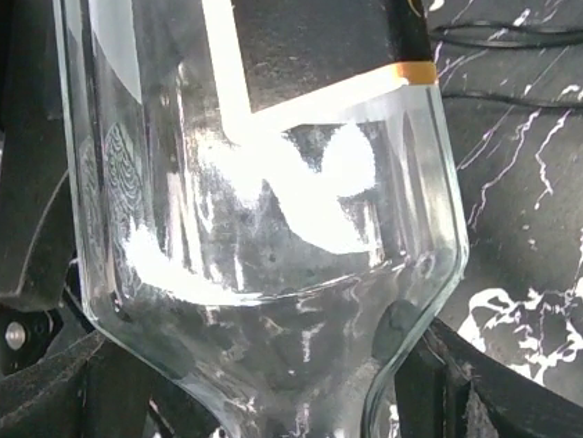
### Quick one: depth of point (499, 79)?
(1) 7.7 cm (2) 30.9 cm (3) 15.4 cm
2

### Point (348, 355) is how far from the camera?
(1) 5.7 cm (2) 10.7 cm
2

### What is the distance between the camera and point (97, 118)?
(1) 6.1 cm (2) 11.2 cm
2

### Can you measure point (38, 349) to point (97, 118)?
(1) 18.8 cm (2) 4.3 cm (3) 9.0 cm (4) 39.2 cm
4

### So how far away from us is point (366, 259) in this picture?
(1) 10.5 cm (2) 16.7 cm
1

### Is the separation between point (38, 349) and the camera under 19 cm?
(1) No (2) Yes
1

